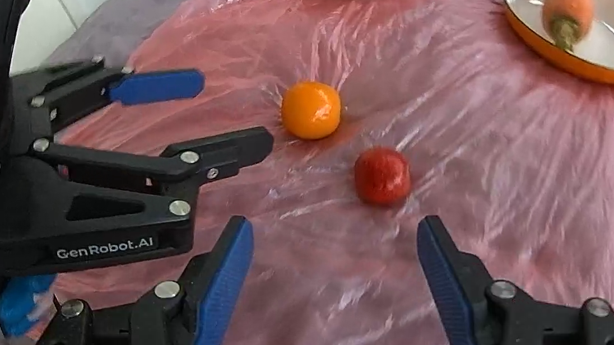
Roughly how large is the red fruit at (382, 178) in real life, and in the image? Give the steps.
True size ~ 3.2 cm
Edges: (382, 147), (382, 205)
Apparent size = 205 - 147 = 58 px
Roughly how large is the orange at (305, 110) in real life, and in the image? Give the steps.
True size ~ 3.9 cm
Edges: (280, 110), (340, 110)
Apparent size = 340 - 280 = 60 px
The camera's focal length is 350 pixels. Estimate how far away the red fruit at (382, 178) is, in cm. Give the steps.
Distance from the camera = focal length * true size / apparent size = 350 * 3.2 / 58 = 19.3 cm
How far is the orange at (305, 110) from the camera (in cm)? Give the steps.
Distance from the camera = focal length * true size / apparent size = 350 * 3.9 / 60 = 22.8 cm
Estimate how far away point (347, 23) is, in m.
0.29
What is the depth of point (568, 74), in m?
0.23
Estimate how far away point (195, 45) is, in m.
0.29
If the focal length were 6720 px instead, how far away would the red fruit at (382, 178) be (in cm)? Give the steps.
Distance from the camera = focal length * true size / apparent size = 6720 * 3.2 / 58 = 370.8 cm
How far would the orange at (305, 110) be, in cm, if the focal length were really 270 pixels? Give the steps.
Distance from the camera = focal length * true size / apparent size = 270 * 3.9 / 60 = 17.6 cm
